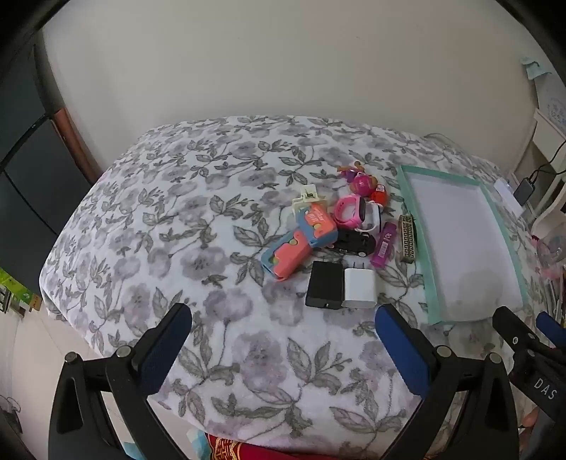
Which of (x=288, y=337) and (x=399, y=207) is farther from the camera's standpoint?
(x=399, y=207)

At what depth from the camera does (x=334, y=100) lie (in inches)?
19.64

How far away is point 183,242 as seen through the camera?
1.074ft

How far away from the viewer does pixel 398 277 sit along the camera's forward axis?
265 mm

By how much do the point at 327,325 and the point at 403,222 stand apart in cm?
19.4

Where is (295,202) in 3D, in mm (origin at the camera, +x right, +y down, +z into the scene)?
(20, -60, 318)

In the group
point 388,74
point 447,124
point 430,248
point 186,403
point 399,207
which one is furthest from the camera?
point 447,124

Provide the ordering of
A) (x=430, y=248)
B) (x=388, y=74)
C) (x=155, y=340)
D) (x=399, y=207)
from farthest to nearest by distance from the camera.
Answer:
(x=388, y=74) → (x=399, y=207) → (x=430, y=248) → (x=155, y=340)

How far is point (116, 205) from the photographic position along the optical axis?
1.347 ft

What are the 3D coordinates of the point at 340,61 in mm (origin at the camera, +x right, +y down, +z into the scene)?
(152, -472, 400)

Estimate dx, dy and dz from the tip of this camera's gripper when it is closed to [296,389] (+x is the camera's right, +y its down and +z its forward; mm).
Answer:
(17, 128, 71)

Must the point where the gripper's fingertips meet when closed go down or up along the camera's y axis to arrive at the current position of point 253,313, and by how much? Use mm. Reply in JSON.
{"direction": "down", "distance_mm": 53}

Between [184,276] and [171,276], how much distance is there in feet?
0.080

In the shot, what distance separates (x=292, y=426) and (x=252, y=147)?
521 mm

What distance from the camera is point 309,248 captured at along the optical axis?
0.939 feet

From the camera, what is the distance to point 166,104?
0.604 metres

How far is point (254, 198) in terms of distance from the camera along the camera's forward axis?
36.7 cm

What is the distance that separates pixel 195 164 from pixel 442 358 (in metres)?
0.528

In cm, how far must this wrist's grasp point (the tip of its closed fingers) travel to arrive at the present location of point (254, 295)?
14.8

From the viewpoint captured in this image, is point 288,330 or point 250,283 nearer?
point 288,330

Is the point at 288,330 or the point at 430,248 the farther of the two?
the point at 430,248

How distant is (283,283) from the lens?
0.910ft

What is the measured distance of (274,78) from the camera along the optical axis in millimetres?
486

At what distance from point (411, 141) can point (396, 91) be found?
0.149 metres

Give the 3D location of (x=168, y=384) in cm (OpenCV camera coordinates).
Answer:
(-14.4, 18.0, 20.3)

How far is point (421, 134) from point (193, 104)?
74.8cm

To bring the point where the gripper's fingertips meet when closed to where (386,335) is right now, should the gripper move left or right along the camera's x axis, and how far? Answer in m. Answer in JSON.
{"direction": "right", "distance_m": 0.054}
